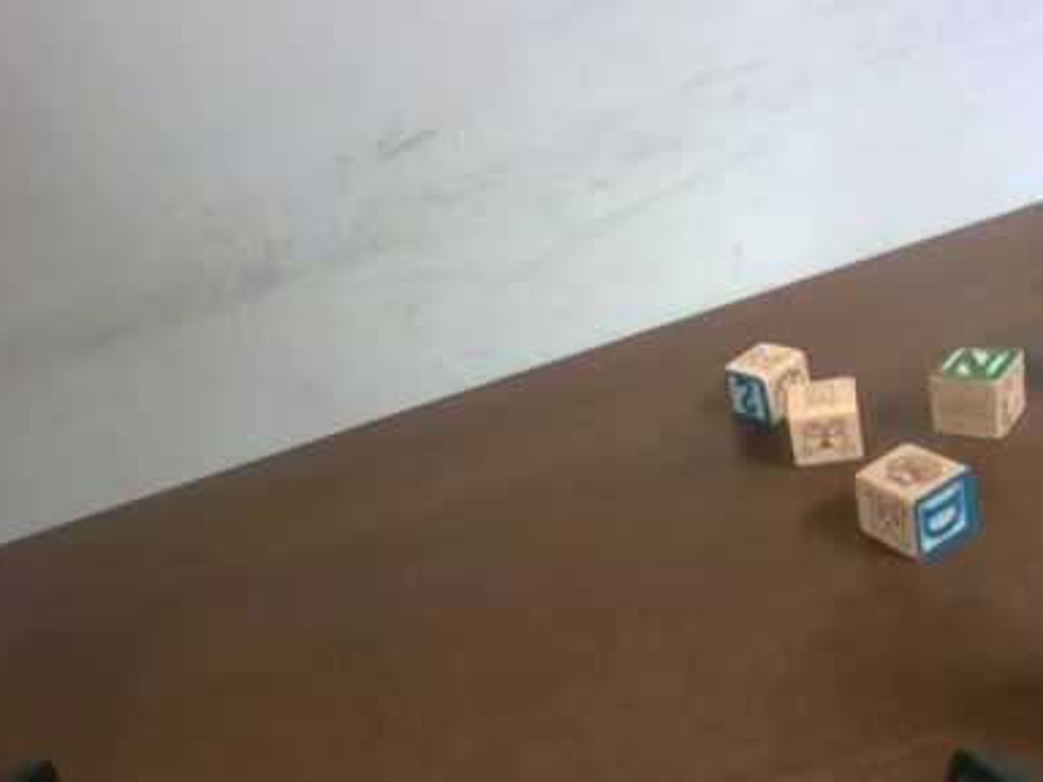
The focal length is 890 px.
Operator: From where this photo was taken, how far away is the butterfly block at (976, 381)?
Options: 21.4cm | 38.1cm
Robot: 38.1cm
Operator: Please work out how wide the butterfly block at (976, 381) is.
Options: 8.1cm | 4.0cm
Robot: 4.0cm
